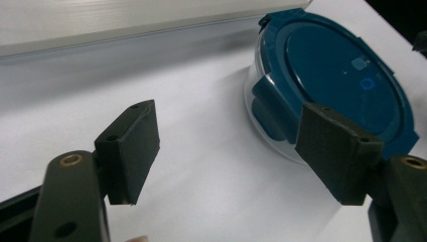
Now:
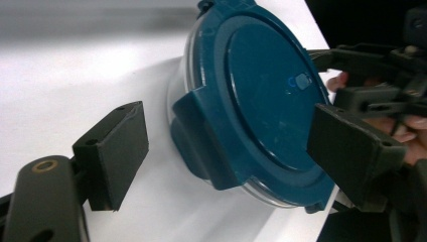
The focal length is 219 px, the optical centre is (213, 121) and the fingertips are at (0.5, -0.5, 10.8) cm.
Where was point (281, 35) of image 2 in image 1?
[332, 30]
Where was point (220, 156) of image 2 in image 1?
[291, 119]
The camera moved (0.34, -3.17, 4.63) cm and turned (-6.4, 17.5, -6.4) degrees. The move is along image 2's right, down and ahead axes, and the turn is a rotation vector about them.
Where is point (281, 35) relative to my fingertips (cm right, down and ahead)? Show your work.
Same point in image 1: (332, 30)
Lens distortion: small
Corrected for the turn = (332, 30) rotated by (6.4, -17.5, 6.4) degrees = (269, 22)
Parallax in y = 22 - 35 = -13 px
Pixels from centre = 22 - 121 = -99 px
Depth = (focal length * move down - pixels from centre * move ahead) / parallax = (219 * (-3.17) - (-99) * 4.63) / (-13) = (-694.23 - (-458.37)) / (-13) = -235.86 / (-13) = 18.1 cm
Right of the camera = (x - centre x) * depth / focal length = (281 - 213) * 18.1 / 219 = 5.6 cm
Down from the camera = (y - centre y) * depth / focal length = (35 - 121) * 18.1 / 219 = -7.1 cm
From the fingertips = (right, down, depth) - fingertips = (5.6, -7.1, 18.1) - (0.5, -0.5, 10.8) = (5.1, -6.6, 7.3) cm
Would closing now pinch that exact spot? no
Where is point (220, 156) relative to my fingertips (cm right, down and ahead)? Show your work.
Same point in image 1: (291, 119)
Lens distortion: small
Corrected for the turn = (291, 119) rotated by (6.4, -17.5, 6.4) degrees = (222, 100)
Parallax in y = 100 - 156 = -56 px
Pixels from centre = 100 - 121 = -21 px
Depth = (focal length * move down - pixels from centre * move ahead) / parallax = (219 * (-3.17) - (-21) * 4.63) / (-56) = (-694.23 - (-97.23)) / (-56) = -597 / (-56) = 10.7 cm
Right of the camera = (x - centre x) * depth / focal length = (220 - 213) * 10.7 / 219 = 0.3 cm
Down from the camera = (y - centre y) * depth / focal length = (156 - 121) * 10.7 / 219 = 1.7 cm
From the fingertips = (right, down, depth) - fingertips = (0.3, 1.7, 10.7) - (0.5, -0.5, 10.8) = (-0.2, 2.2, -0.1) cm
Would closing now pinch that exact spot? no
